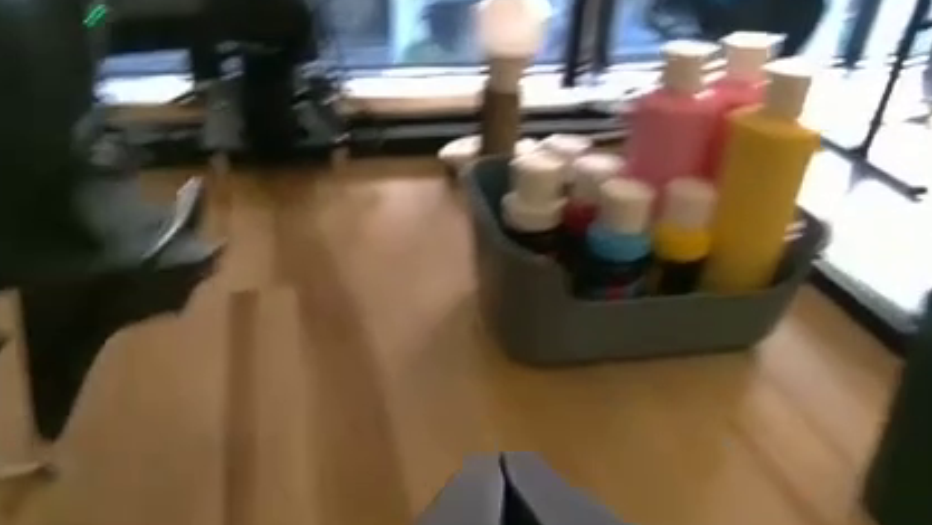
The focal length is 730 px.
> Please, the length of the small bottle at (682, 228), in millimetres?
65 mm or so.
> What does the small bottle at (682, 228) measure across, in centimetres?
It's about 3.1 cm across.
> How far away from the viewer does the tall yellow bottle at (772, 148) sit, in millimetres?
Maybe 379 mm.
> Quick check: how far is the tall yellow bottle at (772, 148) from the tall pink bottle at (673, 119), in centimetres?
It's about 5.4 cm.
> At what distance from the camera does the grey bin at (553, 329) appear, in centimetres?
About 40.6 cm from the camera.
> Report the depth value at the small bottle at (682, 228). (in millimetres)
Depth: 406 mm.
